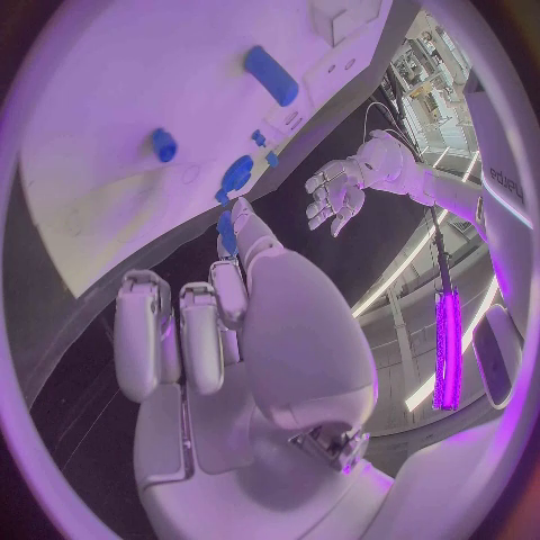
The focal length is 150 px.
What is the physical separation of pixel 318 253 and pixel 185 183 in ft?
3.667

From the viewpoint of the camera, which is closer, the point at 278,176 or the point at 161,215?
the point at 161,215

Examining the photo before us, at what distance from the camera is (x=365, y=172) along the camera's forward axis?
9.27 inches

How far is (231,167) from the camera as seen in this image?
197 mm

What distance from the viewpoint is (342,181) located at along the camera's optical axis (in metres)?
0.254

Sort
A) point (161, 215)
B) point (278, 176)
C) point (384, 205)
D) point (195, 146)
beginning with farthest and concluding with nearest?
point (384, 205), point (278, 176), point (161, 215), point (195, 146)

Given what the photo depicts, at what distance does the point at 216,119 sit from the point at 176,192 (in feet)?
0.262

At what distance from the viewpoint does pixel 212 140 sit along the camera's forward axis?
115 mm

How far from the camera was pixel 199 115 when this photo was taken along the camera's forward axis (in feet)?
0.264

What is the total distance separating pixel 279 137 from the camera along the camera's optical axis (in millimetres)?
241

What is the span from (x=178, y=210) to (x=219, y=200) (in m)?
0.081

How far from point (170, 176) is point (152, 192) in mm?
21

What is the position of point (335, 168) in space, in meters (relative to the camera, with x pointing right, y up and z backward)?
(0.135, 0.157, -0.250)

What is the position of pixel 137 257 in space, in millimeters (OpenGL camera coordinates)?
(-185, 14, -173)

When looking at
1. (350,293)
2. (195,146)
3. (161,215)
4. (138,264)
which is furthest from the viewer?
(350,293)

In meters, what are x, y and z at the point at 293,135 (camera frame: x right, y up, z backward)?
(0.060, 0.234, -0.279)

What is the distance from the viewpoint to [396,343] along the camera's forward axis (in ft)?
6.509

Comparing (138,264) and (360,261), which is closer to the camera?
(138,264)

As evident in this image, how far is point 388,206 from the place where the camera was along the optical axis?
97.0 cm

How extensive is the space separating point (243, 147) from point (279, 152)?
168 mm

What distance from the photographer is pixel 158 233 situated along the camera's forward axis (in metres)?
0.169

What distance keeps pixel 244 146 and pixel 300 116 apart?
0.370 feet

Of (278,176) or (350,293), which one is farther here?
(350,293)
